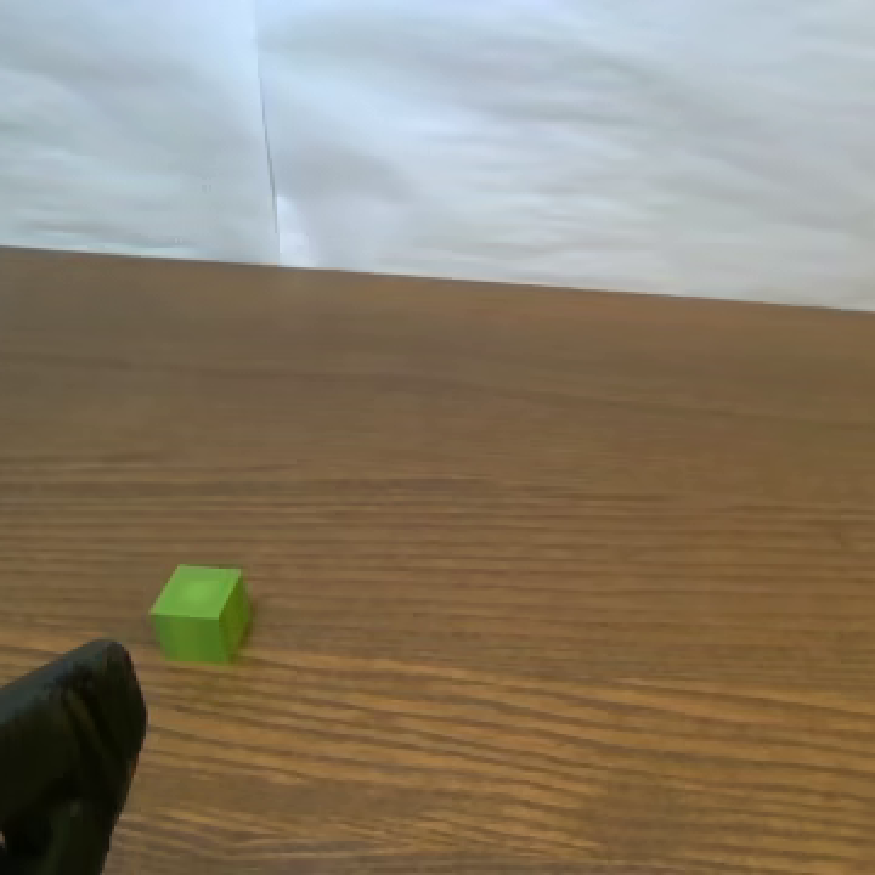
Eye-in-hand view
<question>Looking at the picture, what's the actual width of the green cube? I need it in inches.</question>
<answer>about 1.4 inches</answer>
